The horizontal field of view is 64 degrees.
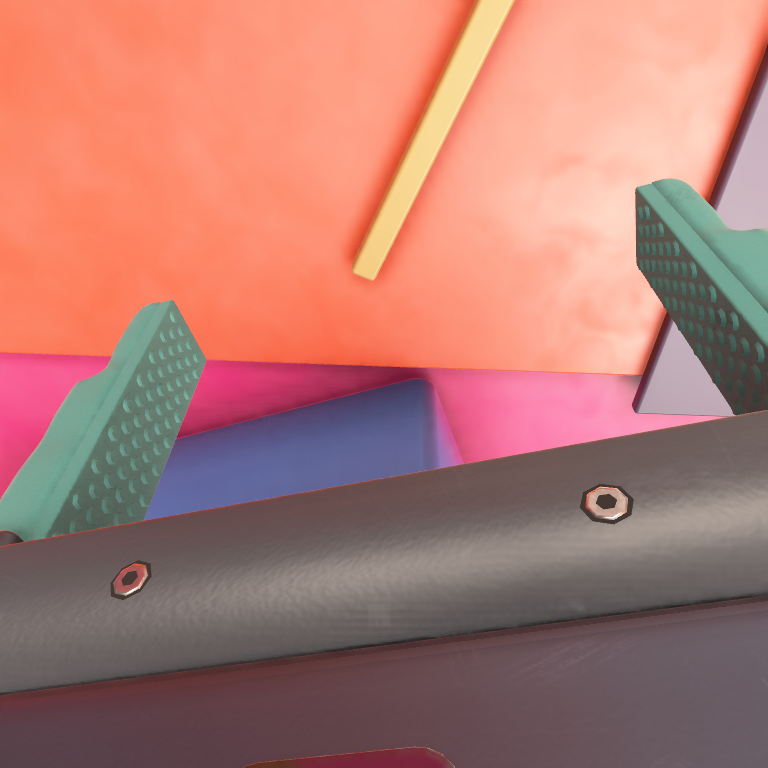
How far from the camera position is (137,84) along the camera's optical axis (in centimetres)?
24.3

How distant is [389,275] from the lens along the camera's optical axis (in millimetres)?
295

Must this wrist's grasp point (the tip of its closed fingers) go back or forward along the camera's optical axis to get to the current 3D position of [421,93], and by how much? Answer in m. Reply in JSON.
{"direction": "forward", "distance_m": 0.093}

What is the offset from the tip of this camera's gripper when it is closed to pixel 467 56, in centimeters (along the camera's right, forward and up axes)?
(2.7, 7.6, 9.5)

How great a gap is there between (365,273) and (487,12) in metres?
0.113

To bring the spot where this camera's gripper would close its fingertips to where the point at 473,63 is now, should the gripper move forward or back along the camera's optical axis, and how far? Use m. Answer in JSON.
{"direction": "forward", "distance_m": 0.077}

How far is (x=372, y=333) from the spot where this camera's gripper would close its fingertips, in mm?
165

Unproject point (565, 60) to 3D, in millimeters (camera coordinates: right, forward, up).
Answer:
(69, 235, 124)

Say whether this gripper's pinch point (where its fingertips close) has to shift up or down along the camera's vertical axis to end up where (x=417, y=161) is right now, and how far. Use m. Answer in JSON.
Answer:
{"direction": "up", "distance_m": 0.065}

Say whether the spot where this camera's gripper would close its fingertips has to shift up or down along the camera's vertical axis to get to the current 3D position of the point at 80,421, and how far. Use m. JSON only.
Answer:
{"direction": "down", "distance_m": 0.032}

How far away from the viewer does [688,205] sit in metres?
0.121

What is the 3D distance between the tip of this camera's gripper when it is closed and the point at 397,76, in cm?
13.0

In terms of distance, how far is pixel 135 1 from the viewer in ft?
0.741

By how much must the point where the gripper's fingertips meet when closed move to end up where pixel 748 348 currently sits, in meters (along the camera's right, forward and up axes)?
(0.052, -0.057, -0.020)

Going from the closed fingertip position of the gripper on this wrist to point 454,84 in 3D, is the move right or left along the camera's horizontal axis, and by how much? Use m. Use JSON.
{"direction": "right", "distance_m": 0.023}

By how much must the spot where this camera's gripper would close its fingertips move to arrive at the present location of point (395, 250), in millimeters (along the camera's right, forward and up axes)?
(2, 136, 37)

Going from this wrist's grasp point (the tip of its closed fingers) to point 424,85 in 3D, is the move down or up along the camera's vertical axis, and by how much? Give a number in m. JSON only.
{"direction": "up", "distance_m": 0.092}

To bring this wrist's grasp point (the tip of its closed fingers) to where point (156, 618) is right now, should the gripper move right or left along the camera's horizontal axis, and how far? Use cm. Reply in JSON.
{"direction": "left", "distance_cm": 2.7}
